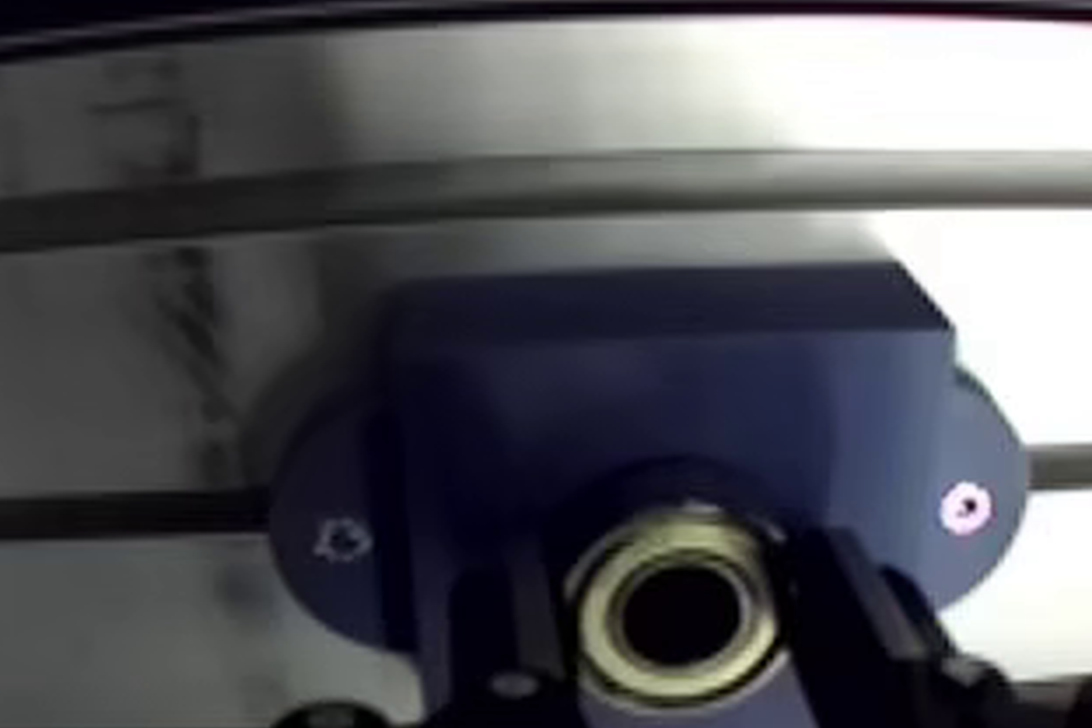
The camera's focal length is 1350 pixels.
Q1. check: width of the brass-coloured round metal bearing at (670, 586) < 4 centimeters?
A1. yes

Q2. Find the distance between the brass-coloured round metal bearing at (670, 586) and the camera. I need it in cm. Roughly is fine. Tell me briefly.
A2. About 18 centimeters.

